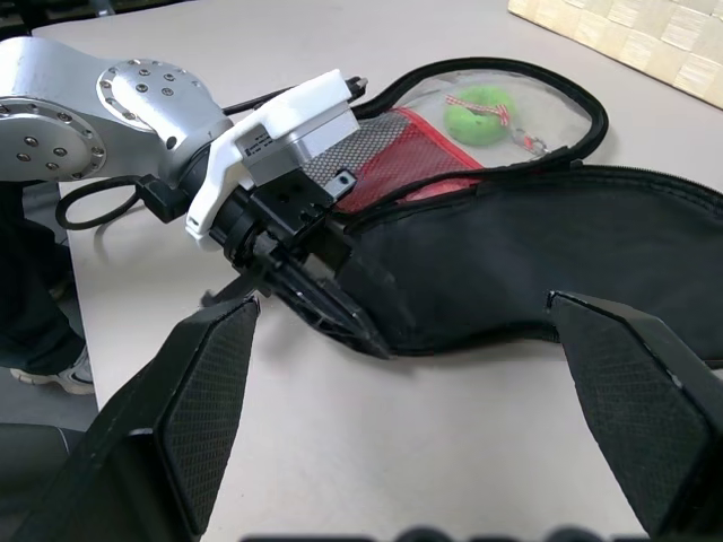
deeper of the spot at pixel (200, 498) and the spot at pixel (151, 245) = The spot at pixel (151, 245)
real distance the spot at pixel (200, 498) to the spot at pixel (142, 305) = 0.22 m
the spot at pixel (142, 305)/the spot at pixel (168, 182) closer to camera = The spot at pixel (168, 182)
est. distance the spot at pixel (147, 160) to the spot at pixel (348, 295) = 0.13 m
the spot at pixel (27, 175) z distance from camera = 0.23 m
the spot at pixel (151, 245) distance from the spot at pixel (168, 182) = 0.09 m
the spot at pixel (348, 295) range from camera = 0.24 m
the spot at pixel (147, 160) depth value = 0.23 m
